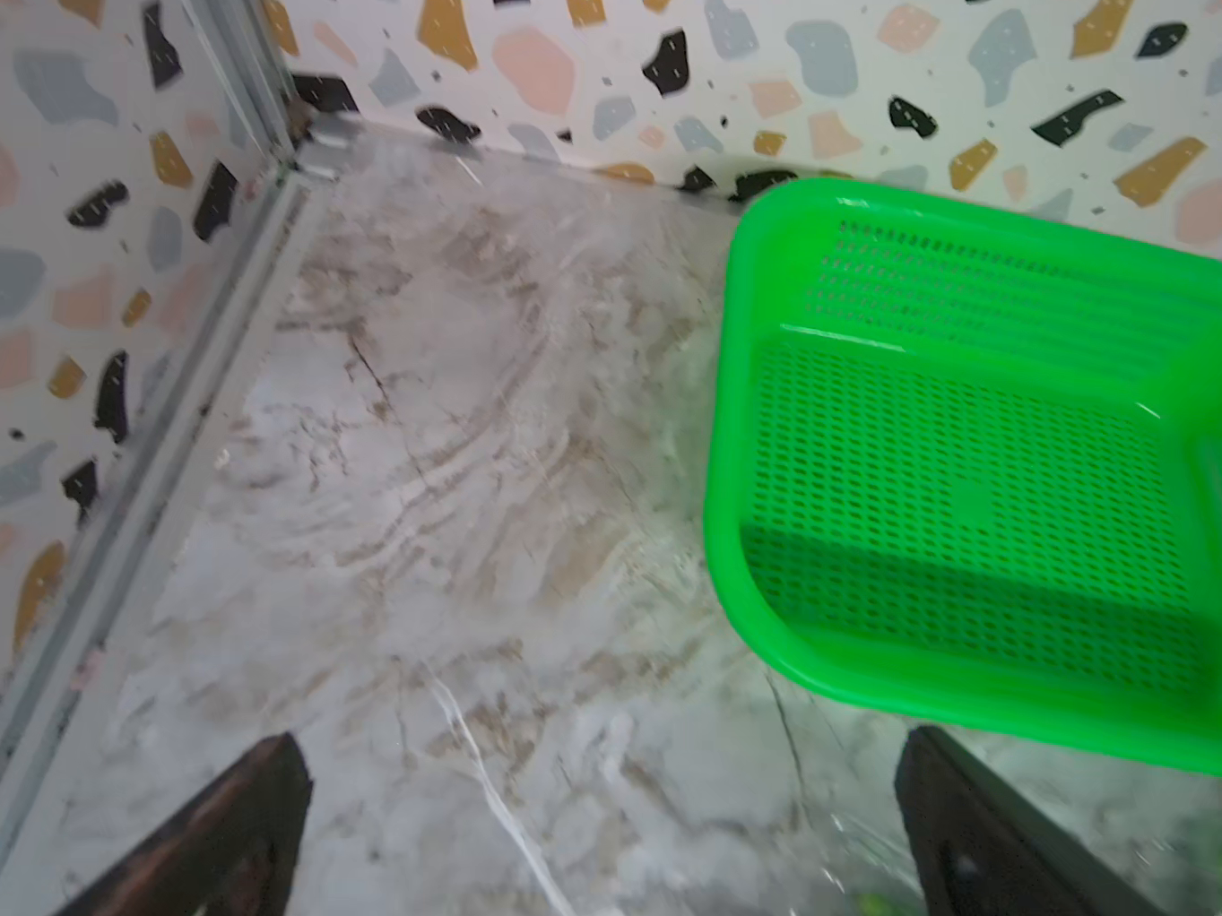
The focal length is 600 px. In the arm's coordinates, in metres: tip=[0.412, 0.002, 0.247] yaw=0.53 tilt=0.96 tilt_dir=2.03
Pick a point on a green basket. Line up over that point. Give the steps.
Green basket: pixel (1078, 513)
Spot straight below the gripper: (554, 760)
Error right in the picture ~ 0.329 m
Error up in the picture ~ 0.132 m
Picture right, in the arm's axes = (cos(yaw), sin(yaw)) = (cos(0.53), sin(0.53)) = (0.863, 0.506)
Picture up, in the arm's axes = (-sin(yaw), cos(yaw)) = (-0.506, 0.863)
Move = error right * picture right + error up * picture up = 0.329 * (0.863, 0.506) + 0.132 * (-0.506, 0.863) = (0.217, 0.280) m
Target = tip + move = (0.412, 0.002) + (0.217, 0.280) = (0.629, 0.282) m
Distance to move = sqrt(0.217**2 + 0.280**2) = 0.354 m
Already lined up (within 0.02 m)? 0.354 >= 0.02, so no
